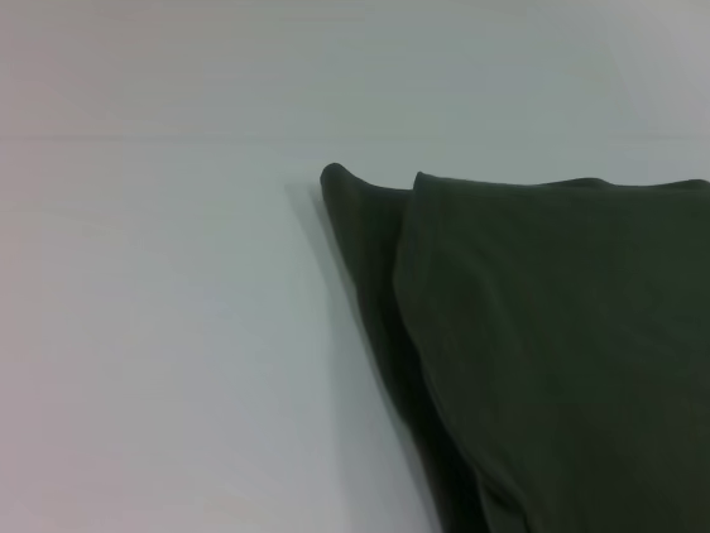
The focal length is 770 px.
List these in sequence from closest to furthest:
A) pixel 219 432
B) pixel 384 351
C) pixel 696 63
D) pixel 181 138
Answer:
pixel 219 432 → pixel 384 351 → pixel 181 138 → pixel 696 63

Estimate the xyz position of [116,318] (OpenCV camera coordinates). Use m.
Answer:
(-0.082, 0.018, 0.268)

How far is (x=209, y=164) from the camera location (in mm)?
341

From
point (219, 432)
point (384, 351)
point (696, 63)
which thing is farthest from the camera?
point (696, 63)

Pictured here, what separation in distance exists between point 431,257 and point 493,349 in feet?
0.146

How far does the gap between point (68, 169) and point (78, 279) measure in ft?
0.211

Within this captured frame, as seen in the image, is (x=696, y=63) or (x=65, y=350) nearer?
(x=65, y=350)

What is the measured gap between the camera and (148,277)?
0.285m

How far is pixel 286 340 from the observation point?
27.7cm

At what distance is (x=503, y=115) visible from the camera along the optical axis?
0.428 metres

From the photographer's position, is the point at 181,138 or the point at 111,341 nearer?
the point at 111,341

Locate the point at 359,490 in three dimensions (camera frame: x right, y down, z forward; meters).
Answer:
(0.001, 0.070, 0.239)

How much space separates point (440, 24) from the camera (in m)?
0.497

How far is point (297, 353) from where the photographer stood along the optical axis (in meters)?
0.273

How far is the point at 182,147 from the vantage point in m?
0.346

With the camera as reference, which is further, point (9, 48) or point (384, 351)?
point (9, 48)

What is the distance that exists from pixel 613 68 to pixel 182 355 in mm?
365

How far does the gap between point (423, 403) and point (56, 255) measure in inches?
5.65

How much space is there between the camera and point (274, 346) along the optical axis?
27.3cm

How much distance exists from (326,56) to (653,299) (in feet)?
0.732

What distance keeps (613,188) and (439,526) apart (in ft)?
0.710

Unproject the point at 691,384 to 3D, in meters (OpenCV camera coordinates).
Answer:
(0.127, 0.045, 0.293)

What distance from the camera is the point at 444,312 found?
0.927 feet
